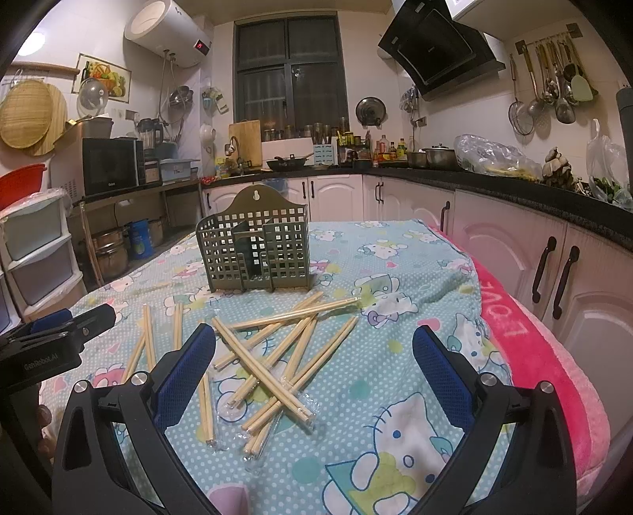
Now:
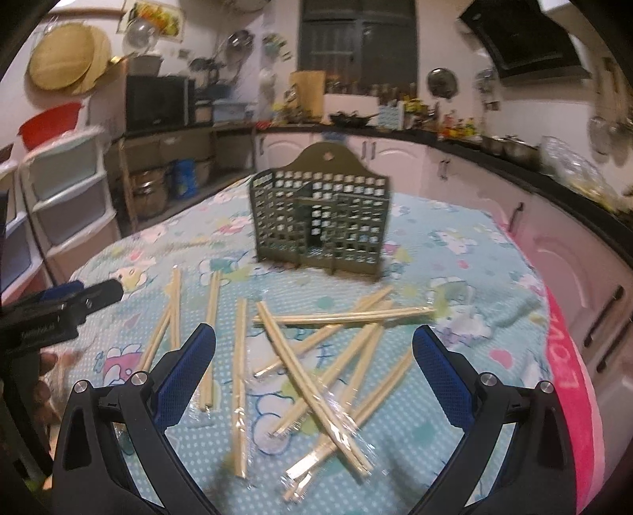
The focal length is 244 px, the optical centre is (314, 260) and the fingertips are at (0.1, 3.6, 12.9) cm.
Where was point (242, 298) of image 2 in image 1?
[201, 319]
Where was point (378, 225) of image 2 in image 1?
[302, 244]
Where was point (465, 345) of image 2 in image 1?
[391, 320]
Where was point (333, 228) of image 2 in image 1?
[267, 253]
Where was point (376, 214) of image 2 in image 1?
[298, 236]
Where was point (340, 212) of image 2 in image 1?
[271, 239]
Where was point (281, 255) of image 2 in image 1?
[229, 284]
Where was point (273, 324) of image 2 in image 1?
[226, 331]
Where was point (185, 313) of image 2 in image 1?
[156, 336]
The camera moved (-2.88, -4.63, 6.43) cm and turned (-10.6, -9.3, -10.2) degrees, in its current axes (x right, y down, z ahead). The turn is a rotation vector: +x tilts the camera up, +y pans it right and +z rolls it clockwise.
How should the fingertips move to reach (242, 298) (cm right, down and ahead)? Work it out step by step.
Same point in image 1: (201, 319)
Lens distortion: too large to triangulate
Depth ~ 27.1 cm
Right of the camera ~ -8.3 cm
Down from the camera ~ 4.3 cm
Offset = (right, down, depth) - fingertips = (-8.3, 4.3, 27.1) - (0.1, 3.6, 12.9) = (-8.4, 0.7, 14.2) cm
Between the fingers? no
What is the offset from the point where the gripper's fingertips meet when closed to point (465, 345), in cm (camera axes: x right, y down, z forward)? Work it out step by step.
Same point in image 1: (391, 320)
Lens distortion: too large to triangulate
Depth ~ 20.6 cm
Right of the camera ~ 15.6 cm
Down from the camera ~ 8.8 cm
Offset = (right, down, depth) - fingertips = (15.6, 8.8, 20.6) - (0.1, 3.6, 12.9) = (15.5, 5.2, 7.7) cm
Between the fingers? no
